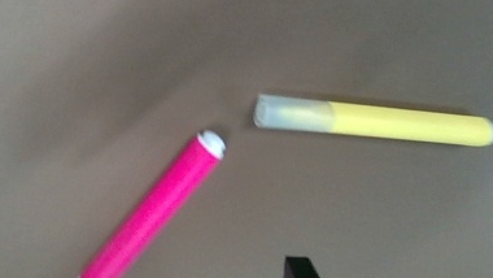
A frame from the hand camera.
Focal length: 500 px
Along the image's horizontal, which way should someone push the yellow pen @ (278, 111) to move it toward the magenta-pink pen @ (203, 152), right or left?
Left.
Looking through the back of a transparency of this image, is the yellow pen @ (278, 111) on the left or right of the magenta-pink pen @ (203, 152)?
Left.
